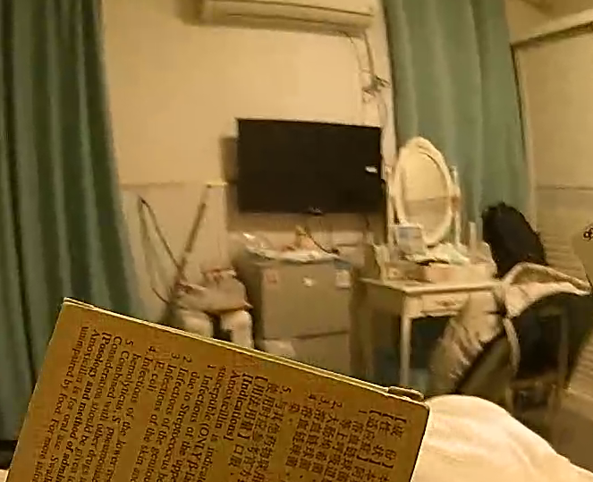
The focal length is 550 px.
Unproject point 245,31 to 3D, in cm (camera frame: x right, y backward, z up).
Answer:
(-19.6, -247.6, 99.4)

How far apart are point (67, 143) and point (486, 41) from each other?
90.70 inches

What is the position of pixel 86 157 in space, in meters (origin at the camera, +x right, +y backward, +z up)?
(-0.871, -2.217, 0.377)

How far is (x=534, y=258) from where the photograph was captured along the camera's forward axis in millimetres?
2750

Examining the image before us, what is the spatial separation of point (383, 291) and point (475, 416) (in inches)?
62.47

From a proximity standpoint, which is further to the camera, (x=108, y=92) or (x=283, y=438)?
(x=108, y=92)

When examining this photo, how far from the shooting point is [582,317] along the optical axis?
1963mm

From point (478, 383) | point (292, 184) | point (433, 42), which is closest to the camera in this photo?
point (478, 383)

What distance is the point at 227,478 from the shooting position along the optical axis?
0.288 feet

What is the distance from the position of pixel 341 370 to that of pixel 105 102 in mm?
1524

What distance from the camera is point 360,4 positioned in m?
2.53

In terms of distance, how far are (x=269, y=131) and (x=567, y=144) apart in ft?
5.21

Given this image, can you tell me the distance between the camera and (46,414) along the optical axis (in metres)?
0.09

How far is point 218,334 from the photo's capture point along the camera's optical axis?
201.3cm

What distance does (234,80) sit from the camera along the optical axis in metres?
2.46

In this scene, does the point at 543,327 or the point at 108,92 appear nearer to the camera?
the point at 543,327

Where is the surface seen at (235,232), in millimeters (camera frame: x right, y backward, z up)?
(-268, -2448, 36)

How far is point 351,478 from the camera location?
0.09 meters

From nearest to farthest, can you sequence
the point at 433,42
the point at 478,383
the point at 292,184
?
the point at 478,383, the point at 292,184, the point at 433,42

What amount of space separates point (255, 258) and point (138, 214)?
0.55m

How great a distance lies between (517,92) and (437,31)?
0.61m

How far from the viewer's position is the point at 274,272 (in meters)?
2.15

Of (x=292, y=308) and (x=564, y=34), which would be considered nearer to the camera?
(x=292, y=308)
